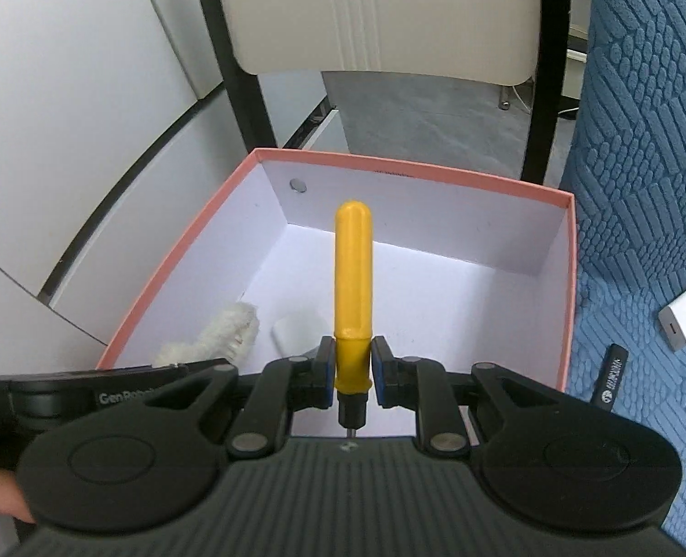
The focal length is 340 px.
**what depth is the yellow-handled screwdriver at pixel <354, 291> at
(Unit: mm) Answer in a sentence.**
The distance between the lens and the yellow-handled screwdriver at pixel <354, 291> is 131 mm.

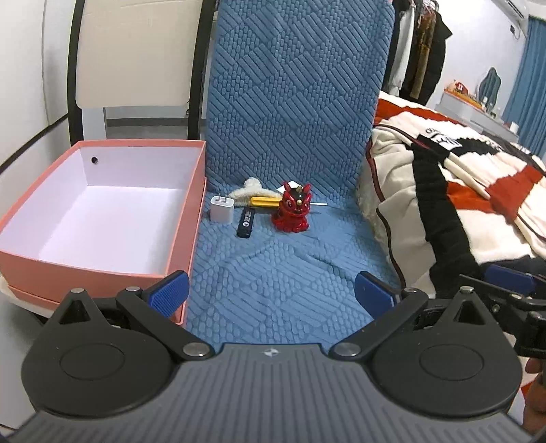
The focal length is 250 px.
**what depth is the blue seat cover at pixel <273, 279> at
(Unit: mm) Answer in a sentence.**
The distance between the lens and the blue seat cover at pixel <273, 279> is 394 mm.

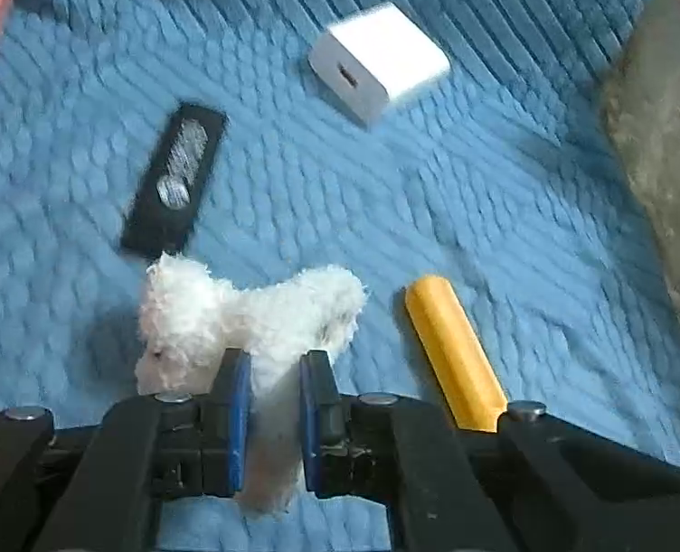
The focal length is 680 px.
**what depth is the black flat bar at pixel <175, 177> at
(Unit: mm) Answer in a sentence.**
The distance between the lens and the black flat bar at pixel <175, 177> is 255 mm.

